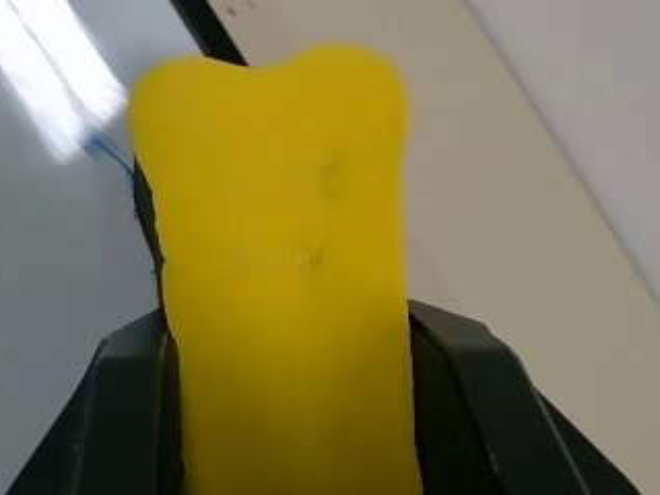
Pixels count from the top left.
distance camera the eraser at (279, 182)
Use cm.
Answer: 9.2 cm, roughly.
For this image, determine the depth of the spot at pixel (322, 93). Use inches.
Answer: 3.7 in.
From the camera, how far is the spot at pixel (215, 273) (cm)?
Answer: About 8.7 cm.
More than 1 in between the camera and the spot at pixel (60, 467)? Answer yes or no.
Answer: yes
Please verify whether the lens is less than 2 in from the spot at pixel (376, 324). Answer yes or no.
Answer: no
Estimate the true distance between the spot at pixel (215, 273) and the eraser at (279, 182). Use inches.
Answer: They're about 0.5 in apart.
